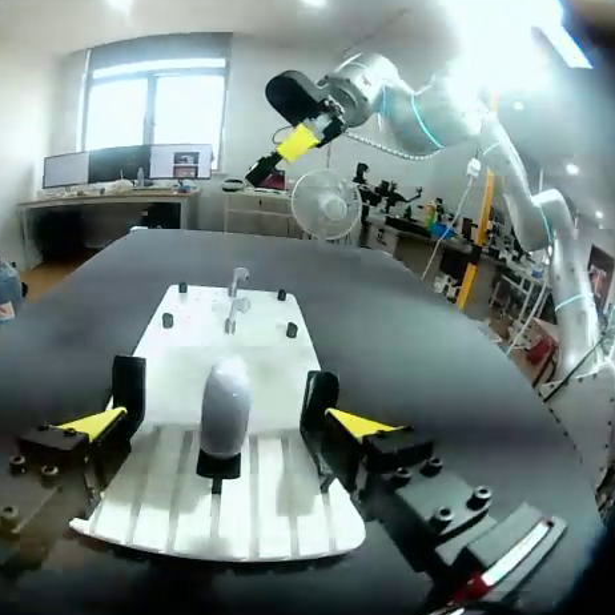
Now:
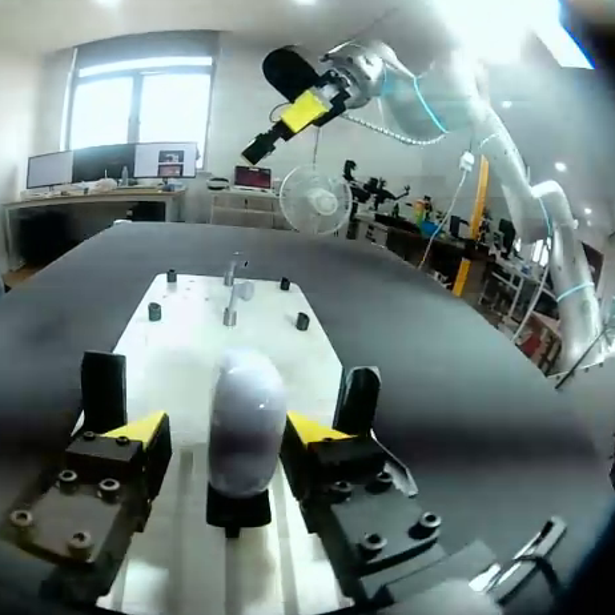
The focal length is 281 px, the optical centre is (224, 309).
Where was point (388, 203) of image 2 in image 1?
[399, 205]
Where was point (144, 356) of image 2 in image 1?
[160, 358]
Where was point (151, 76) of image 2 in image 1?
[165, 78]
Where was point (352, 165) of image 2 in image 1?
[364, 168]
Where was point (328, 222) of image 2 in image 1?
[337, 227]
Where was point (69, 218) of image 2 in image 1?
[86, 218]
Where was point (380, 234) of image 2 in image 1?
[390, 238]
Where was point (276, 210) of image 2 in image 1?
[288, 212]
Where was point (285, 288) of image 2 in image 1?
[282, 298]
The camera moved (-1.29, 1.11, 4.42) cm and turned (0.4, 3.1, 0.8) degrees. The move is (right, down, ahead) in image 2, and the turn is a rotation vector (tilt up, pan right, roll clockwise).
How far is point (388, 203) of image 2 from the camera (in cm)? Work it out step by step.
Same point in image 1: (399, 205)
Lens distortion: too large to triangulate
Estimated depth ≈ 221.9 cm
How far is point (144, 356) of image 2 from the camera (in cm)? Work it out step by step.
Same point in image 1: (160, 358)
Lens distortion: small
Without the rotation = (160, 358) rotated by (-0.4, -3.1, -0.8) degrees = (144, 362)
Parallax in y = 362 − 356 = 6 px, too small to triangulate
Estimated depth ≈ 17.8 cm
